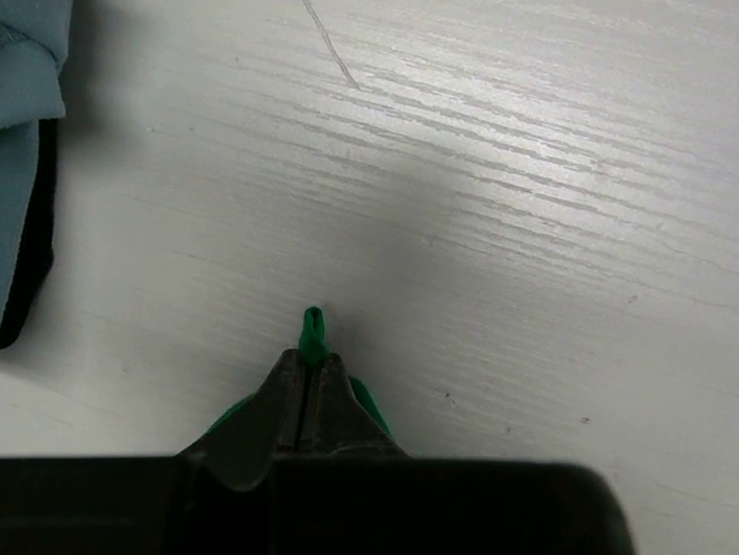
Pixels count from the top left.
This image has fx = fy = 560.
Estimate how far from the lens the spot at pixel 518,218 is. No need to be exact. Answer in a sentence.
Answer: In camera coordinates, the spot at pixel 518,218 has a depth of 14 centimeters.
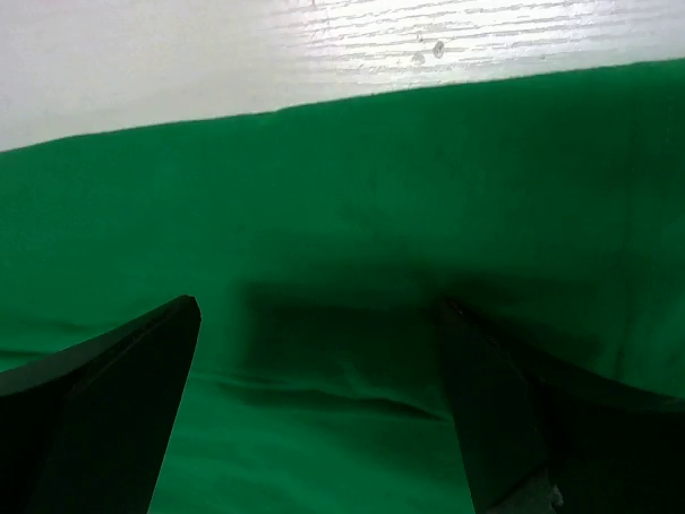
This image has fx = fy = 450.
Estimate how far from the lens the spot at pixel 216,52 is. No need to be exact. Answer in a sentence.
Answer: In camera coordinates, the spot at pixel 216,52 has a depth of 14 centimeters.
